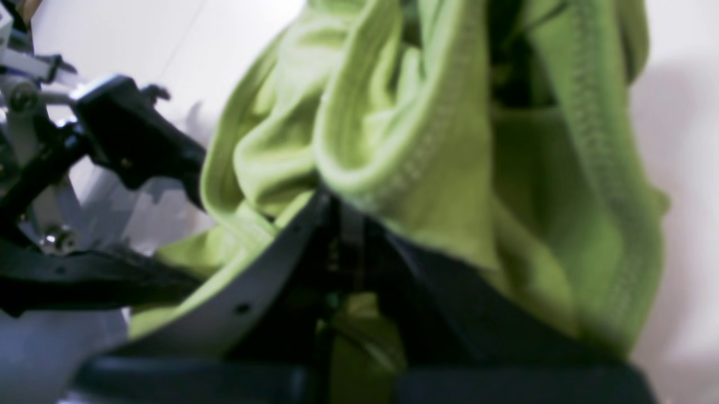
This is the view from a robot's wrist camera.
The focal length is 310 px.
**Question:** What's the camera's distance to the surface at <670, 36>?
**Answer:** Approx. 8.9 centimeters.

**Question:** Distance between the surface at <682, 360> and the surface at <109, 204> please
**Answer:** Approx. 31.0 centimeters.

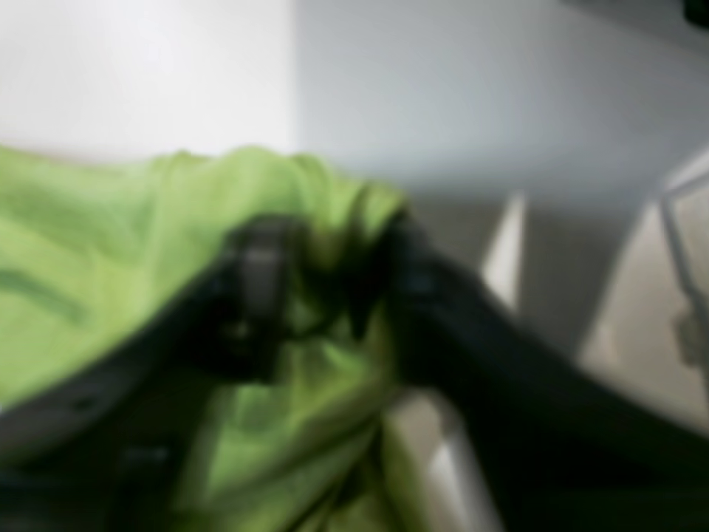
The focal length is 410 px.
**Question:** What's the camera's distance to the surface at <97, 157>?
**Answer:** Approx. 27.4 centimeters.

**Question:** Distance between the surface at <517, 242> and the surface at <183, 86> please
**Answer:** Approx. 24.5 centimeters.

